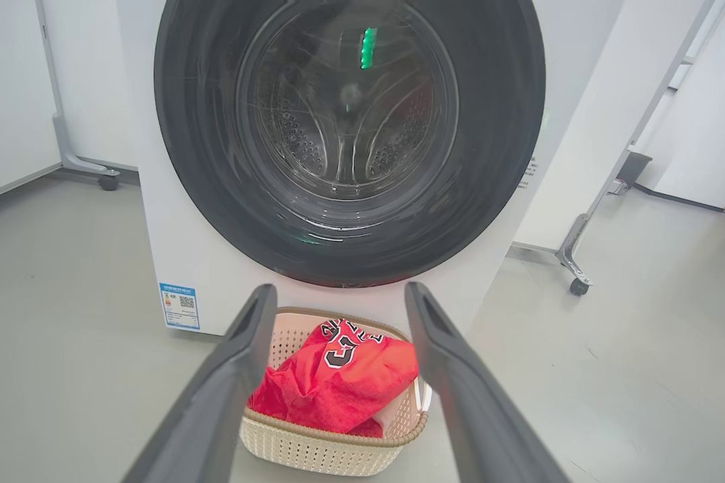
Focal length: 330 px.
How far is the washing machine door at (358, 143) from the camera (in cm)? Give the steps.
Real size ≈ 49.1 cm
Edges: (165, 143), (534, 143)
Size in pixels = 534 - 165 = 369 px
Distance = focal length * real size / size in pixels = 330 * 49.1 / 369 = 43.9 cm
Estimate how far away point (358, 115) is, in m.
0.48
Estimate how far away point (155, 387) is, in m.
0.52
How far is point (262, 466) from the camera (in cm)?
45.9
